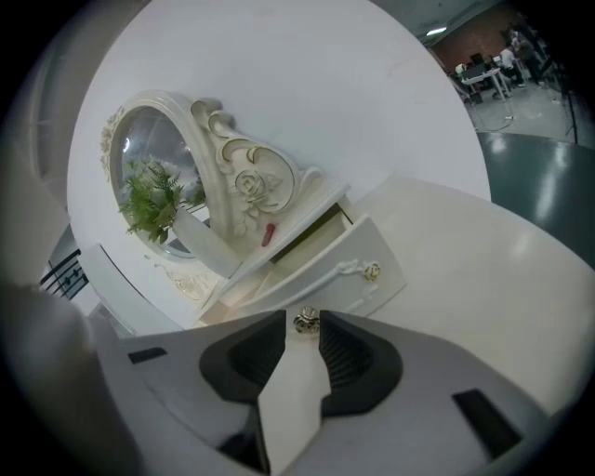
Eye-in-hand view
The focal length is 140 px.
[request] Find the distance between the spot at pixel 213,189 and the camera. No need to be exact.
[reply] Approximately 27 cm.
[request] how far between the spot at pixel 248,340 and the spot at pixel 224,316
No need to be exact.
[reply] Around 51 cm.
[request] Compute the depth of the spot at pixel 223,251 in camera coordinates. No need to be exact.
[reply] About 29 cm from the camera.
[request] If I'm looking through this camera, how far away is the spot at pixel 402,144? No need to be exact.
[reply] Looks like 22 cm.
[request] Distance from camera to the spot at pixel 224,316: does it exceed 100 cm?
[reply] no
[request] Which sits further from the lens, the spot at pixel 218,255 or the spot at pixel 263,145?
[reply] Probably the spot at pixel 218,255.
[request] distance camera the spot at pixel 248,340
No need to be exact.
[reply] 6 cm or so.
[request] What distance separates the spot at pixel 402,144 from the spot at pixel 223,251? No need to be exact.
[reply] I get 45 cm.
